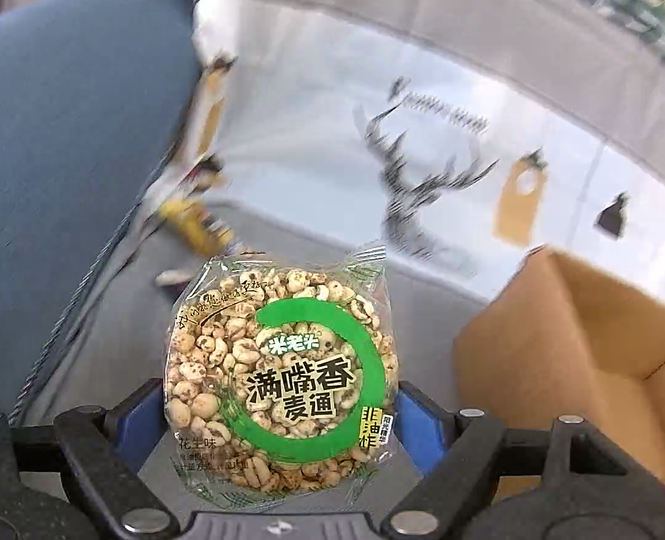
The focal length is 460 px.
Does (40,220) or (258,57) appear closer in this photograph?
(40,220)

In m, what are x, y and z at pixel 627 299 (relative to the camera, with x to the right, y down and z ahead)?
(0.278, 0.025, 0.363)

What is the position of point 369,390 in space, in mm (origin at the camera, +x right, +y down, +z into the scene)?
(12, 37, 137)

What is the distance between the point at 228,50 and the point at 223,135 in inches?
4.52

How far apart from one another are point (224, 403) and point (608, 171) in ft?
2.097

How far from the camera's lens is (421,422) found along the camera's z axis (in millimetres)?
117

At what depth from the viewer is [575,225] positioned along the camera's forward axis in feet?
1.911

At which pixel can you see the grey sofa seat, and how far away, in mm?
(124, 311), 299 mm

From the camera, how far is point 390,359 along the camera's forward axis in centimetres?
14.4

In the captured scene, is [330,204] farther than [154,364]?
Yes

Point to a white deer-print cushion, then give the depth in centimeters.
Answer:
(418, 164), 52.9 centimeters

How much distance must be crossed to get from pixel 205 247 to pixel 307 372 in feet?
0.789

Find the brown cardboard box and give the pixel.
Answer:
(596, 354)

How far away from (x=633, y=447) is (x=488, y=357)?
0.206 metres

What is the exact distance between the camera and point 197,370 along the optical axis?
12.7cm

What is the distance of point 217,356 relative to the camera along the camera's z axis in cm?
13.0

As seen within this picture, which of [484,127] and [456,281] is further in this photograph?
[484,127]

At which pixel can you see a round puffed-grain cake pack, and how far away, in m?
(284, 384), 0.130 m

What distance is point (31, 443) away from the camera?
7.4cm

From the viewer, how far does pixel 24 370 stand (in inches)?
7.48

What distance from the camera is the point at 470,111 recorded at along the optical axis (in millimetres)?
521
